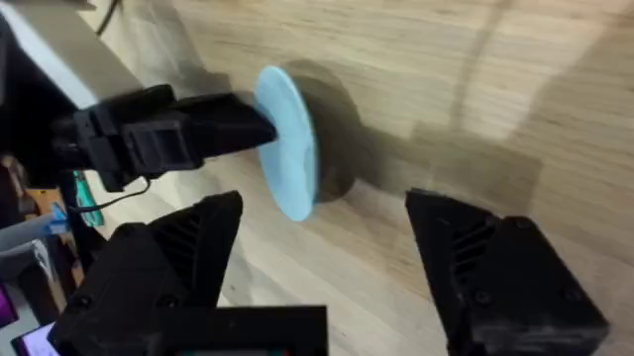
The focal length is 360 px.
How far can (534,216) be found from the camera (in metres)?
0.196

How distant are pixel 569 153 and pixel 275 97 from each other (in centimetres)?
18.5

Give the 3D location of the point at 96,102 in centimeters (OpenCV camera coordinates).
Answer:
(-16.7, -5.3, 26.9)

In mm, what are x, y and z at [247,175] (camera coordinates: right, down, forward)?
(-72, 3, 354)

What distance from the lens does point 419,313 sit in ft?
0.889

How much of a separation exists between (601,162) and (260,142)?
0.207 meters

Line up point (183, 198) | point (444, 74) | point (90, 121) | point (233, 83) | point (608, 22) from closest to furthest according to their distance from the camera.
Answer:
point (608, 22) < point (444, 74) < point (90, 121) < point (233, 83) < point (183, 198)

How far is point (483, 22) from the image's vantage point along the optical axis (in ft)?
0.593

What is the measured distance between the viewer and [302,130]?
0.774ft

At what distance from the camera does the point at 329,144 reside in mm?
273

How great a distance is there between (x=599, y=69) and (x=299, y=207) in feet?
0.617

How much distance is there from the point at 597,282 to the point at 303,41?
227mm

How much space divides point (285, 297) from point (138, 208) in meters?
0.321

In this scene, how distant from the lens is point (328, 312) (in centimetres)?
34.3

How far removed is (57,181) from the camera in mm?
314

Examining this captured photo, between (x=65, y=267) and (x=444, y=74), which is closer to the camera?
(x=444, y=74)

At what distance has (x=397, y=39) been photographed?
21.2 centimetres

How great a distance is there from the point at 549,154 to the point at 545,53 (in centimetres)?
4.9

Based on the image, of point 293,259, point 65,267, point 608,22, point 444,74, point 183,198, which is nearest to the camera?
point 608,22

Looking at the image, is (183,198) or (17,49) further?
(183,198)

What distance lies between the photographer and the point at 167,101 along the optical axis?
1.024ft

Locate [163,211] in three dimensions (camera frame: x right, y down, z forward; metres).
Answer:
(-0.222, 0.054, 0.511)

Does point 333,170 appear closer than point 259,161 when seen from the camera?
Yes
